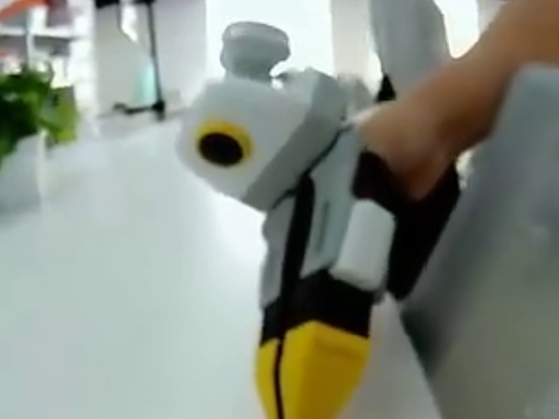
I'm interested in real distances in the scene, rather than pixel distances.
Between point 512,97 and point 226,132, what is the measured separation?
17.6 cm

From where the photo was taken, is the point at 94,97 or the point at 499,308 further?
the point at 94,97

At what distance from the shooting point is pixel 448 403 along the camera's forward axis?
19.3cm

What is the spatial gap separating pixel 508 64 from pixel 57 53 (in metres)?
4.343

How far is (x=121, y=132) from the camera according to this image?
1.599 meters

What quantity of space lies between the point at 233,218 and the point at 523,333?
13.23 inches

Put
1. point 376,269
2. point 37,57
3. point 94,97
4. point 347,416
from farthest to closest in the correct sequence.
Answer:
1. point 94,97
2. point 37,57
3. point 347,416
4. point 376,269

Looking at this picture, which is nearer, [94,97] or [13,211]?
[13,211]

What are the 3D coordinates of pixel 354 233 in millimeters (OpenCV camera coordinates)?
(28, 8, 142)

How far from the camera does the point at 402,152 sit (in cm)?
21.8

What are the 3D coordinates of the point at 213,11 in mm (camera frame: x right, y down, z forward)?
(-874, -2695, 4724)

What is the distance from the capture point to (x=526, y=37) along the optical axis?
21.6 centimetres

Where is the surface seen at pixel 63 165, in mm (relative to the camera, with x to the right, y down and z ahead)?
(-632, -156, 1026)

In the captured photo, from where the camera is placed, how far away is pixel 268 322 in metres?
0.169

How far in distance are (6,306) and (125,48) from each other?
5.138 m

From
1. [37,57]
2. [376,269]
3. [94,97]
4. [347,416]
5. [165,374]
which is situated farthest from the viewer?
[94,97]

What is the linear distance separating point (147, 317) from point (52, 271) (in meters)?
0.169

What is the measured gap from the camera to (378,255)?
5.61 inches

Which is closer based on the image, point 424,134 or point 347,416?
point 347,416

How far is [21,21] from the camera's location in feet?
8.456

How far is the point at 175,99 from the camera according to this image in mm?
4682

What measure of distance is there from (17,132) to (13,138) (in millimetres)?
12

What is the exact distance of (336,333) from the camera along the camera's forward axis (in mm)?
130
